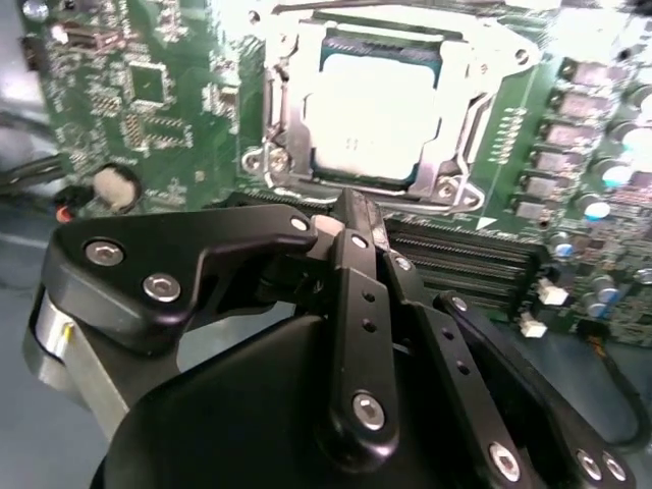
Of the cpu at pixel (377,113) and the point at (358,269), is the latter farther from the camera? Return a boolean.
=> false
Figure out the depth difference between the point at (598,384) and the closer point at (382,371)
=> Close to 10.4 centimetres.
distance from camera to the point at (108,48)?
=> Approximately 15.3 centimetres.
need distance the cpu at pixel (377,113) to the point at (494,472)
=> I get 12.0 centimetres.
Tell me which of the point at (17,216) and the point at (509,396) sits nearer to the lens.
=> It looks like the point at (509,396) is nearer.
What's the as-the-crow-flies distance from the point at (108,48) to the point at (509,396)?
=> Just about 17.9 centimetres.
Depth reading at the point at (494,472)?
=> Around 6.2 centimetres.
